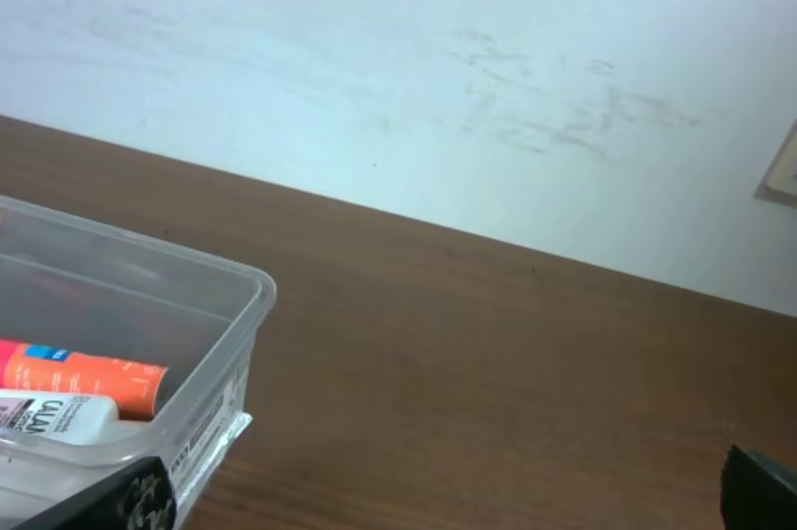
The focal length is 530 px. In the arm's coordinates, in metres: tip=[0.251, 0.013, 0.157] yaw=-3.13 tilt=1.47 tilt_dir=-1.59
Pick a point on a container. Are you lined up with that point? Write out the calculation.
Container: pixel (25, 275)
Going straight down, the gripper lands: below the image
Gap right in the image ~ -0.197 m
Gap up in the image ~ 0.184 m
Image right, in the arm's axes = (cos(yaw), sin(yaw)) = (cos(-3.13), sin(-3.13)) = (-1.000, -0.012)
Image up, in the arm's axes = (-sin(yaw), cos(yaw)) = (0.012, -1.000)
Move = gap right * image right + gap up * image up = -0.197 * (-1.000, -0.012) + 0.184 * (0.012, -1.000) = (0.199, -0.182) m
Target = tip + move = (0.251, 0.013) + (0.199, -0.182) = (0.450, -0.169) m
Length of the move = sqrt(0.199**2 + (-0.182)**2) = 0.270 m
Lined up (within 0.02 m)? 0.270 >= 0.02, so no
